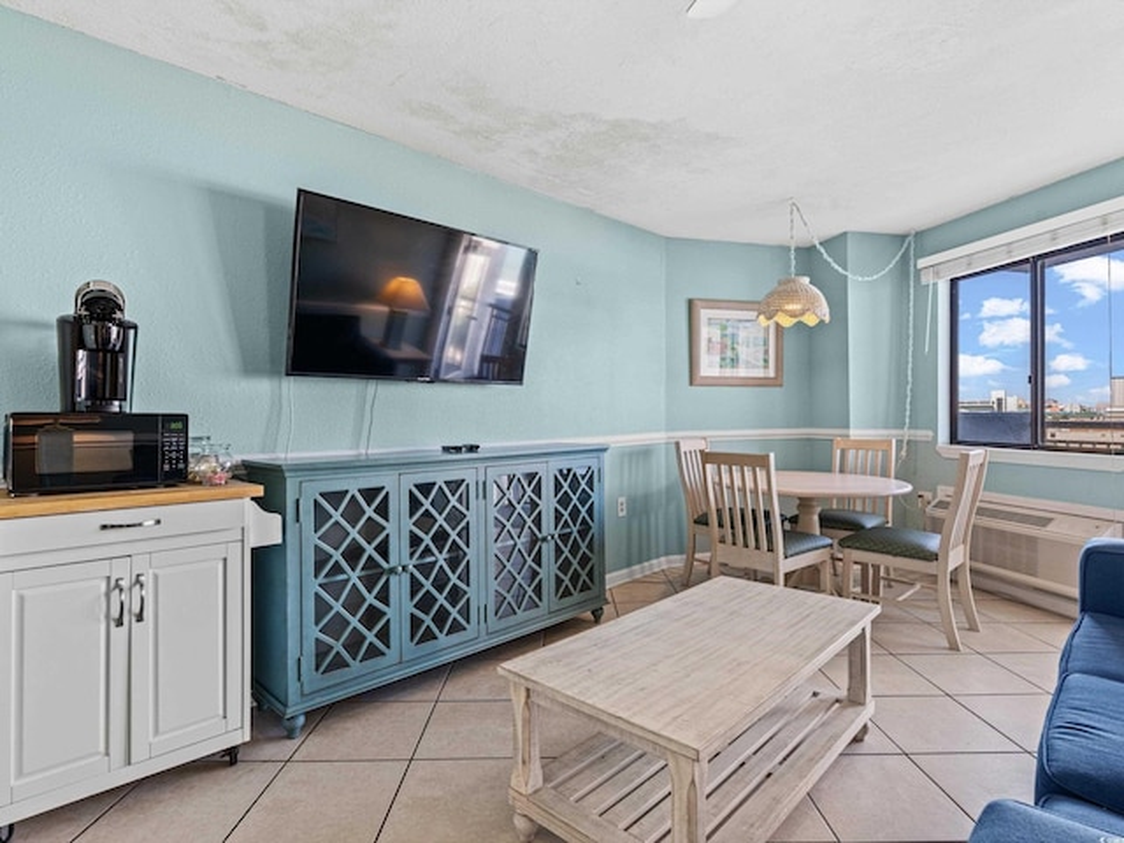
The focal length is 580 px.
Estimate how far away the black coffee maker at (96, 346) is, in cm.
172.7
